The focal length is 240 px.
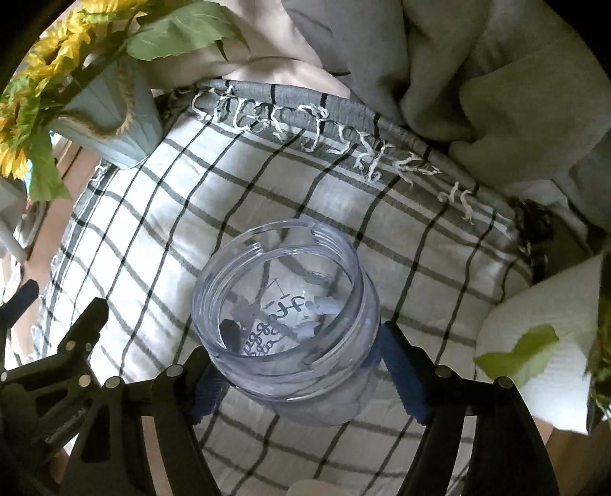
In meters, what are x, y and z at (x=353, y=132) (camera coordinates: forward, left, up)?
(0.225, -0.049, 0.140)

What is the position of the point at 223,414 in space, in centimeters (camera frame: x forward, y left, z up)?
(18.7, 8.5, -15.2)

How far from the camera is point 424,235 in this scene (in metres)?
0.231

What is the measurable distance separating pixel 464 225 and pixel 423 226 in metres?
0.055

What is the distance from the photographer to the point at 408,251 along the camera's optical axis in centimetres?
22.8

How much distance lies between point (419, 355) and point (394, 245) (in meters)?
0.168

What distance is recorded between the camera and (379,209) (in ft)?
0.780

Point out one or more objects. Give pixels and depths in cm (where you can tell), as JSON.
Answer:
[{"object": "white towel roll", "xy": [563, 388]}, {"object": "cup", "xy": [283, 301]}, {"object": "cloth", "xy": [191, 191], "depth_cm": 24.7}]

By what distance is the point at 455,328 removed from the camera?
0.207 metres

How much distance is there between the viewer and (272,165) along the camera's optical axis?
25.3cm

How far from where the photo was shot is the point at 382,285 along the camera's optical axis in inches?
8.65

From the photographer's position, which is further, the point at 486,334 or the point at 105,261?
the point at 105,261

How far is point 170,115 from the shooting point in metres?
0.263

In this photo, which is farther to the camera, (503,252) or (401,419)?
(503,252)

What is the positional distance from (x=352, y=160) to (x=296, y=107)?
0.297ft

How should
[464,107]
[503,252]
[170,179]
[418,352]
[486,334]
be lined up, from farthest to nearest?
1. [170,179]
2. [503,252]
3. [486,334]
4. [464,107]
5. [418,352]

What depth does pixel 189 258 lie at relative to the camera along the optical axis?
0.744ft

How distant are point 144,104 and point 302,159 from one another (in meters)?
0.221
